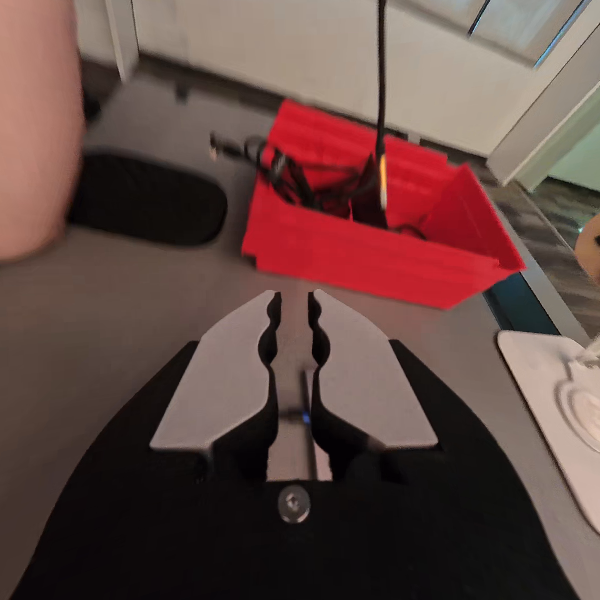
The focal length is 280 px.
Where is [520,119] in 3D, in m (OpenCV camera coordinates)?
(2.120, -1.714, 2.752)

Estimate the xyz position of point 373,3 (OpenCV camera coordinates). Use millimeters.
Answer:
(529, -2099, 2076)

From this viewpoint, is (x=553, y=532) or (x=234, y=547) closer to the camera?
(x=234, y=547)

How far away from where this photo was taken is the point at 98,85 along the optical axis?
1.826 m

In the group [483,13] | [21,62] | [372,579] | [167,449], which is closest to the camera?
[372,579]

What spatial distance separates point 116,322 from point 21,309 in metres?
0.073

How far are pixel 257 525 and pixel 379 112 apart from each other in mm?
365

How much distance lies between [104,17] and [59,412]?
9.000 ft

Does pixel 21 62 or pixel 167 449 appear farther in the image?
pixel 21 62

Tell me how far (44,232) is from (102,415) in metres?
0.170

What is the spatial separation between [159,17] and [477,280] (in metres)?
2.856

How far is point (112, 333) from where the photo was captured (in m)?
0.244

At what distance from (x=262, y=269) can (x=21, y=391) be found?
229 millimetres

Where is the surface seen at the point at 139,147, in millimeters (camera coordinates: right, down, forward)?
(-225, -211, 398)

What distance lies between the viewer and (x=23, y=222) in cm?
22.7

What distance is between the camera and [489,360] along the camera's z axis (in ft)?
1.144

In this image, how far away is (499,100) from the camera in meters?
2.623

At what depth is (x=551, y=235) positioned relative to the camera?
2.471 metres

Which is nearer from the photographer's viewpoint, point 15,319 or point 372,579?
point 372,579

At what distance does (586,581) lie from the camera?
22.7cm

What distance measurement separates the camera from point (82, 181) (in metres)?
0.307

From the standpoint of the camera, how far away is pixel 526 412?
316 mm

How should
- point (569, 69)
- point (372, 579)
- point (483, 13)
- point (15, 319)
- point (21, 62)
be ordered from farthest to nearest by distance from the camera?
1. point (569, 69)
2. point (483, 13)
3. point (15, 319)
4. point (21, 62)
5. point (372, 579)
